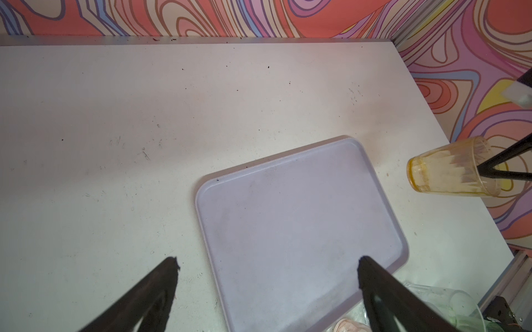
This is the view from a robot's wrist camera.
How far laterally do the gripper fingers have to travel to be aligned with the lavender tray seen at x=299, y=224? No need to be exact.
right by 6 centimeters
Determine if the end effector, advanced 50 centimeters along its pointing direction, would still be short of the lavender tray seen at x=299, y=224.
no
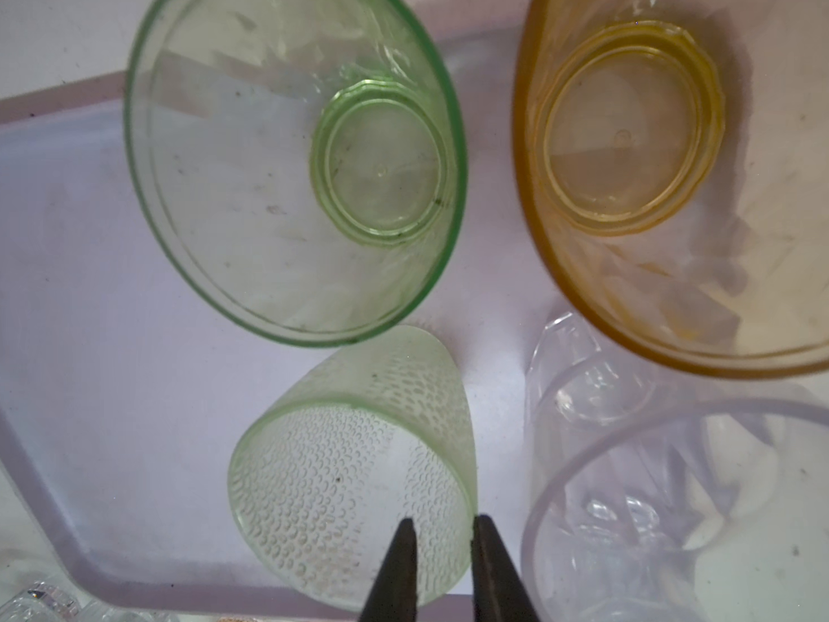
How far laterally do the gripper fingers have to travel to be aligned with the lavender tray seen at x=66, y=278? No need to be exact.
left by 18 centimeters
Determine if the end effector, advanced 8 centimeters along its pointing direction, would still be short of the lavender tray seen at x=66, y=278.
yes
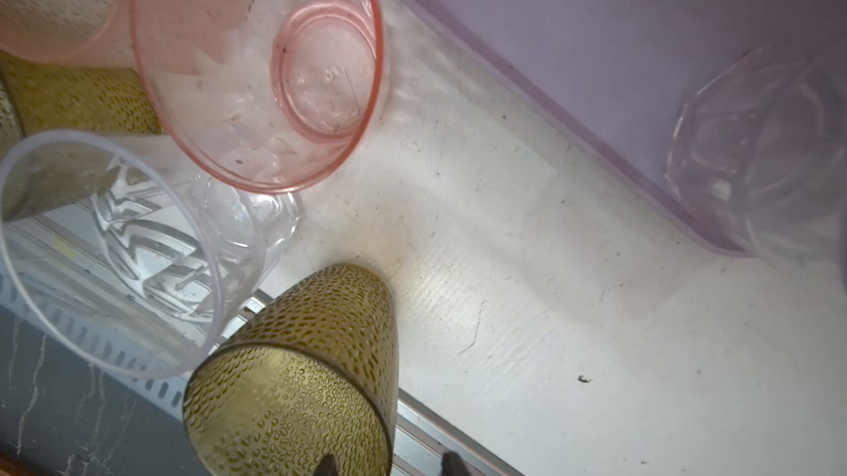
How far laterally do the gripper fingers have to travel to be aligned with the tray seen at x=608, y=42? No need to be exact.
right by 9 centimeters
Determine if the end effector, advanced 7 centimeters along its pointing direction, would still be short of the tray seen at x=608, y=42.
yes
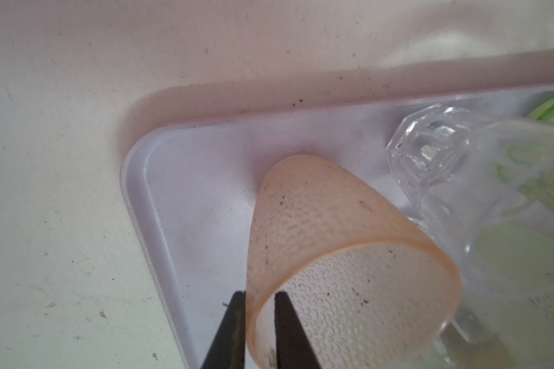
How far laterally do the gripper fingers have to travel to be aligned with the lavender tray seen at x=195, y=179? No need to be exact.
left by 3 centimeters
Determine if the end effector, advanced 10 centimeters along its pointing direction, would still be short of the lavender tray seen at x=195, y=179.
no
